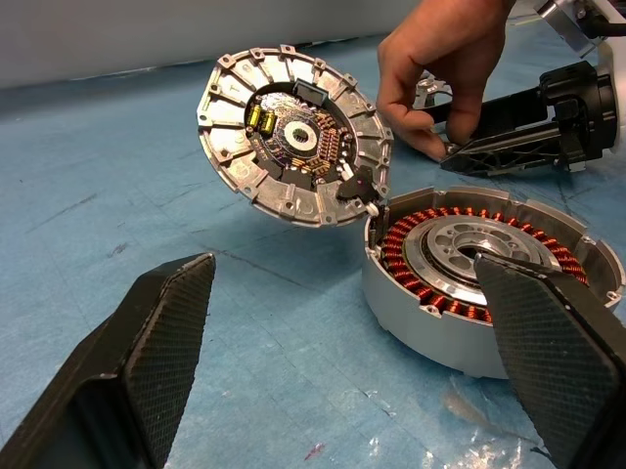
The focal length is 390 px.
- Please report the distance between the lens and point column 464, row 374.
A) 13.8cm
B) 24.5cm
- A) 13.8cm
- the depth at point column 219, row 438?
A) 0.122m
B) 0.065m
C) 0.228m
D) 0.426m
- A) 0.122m
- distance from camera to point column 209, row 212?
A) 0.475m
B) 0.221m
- B) 0.221m
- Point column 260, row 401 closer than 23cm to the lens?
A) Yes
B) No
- A) Yes
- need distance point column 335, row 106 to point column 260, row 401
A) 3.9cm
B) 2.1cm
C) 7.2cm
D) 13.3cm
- D) 13.3cm
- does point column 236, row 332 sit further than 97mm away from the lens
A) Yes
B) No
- A) Yes
